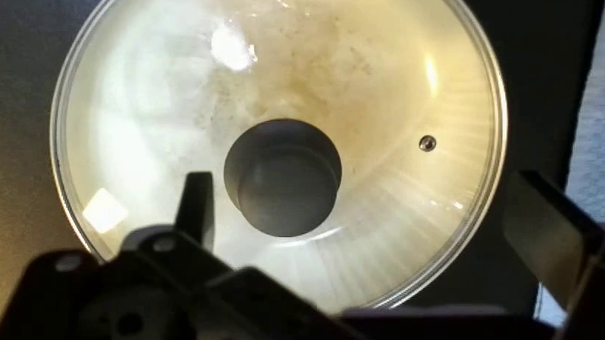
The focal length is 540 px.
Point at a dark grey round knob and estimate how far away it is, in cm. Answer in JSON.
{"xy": [286, 189], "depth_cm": 27.2}
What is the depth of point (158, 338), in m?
0.117
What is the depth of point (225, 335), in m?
0.090
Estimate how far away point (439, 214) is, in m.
0.350
